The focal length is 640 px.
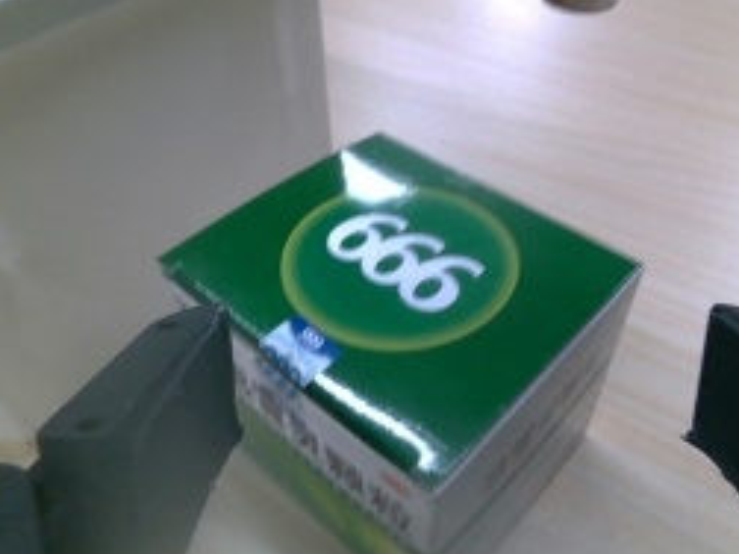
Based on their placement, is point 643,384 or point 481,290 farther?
point 643,384

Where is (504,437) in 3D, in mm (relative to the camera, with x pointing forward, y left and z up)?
(122, -26, -31)

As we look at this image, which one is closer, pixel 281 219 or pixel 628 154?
pixel 281 219

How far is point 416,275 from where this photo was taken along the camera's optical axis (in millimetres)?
142

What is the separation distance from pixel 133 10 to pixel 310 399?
0.106m

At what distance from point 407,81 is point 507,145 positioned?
0.270 ft

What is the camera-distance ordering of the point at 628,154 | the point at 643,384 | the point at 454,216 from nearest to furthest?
1. the point at 454,216
2. the point at 643,384
3. the point at 628,154

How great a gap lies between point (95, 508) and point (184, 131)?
145 millimetres

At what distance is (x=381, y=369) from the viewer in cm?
12.5

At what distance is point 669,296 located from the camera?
0.778 feet

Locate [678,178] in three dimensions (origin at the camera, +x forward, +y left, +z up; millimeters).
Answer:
(287, -142, 45)

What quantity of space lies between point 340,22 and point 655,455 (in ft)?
1.106

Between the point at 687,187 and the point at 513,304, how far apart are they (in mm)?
192

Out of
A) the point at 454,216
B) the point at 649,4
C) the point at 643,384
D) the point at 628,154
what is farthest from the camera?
the point at 649,4

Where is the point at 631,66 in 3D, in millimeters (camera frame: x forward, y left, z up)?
(361, -150, 121)

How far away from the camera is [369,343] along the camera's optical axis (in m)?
0.130

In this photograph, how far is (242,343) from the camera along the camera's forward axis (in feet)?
0.448

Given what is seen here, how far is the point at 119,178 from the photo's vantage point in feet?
0.596

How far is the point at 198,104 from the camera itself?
193 millimetres

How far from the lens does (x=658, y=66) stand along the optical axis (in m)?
0.360

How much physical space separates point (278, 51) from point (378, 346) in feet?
0.397

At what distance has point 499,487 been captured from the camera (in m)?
0.138

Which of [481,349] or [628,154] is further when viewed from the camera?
[628,154]
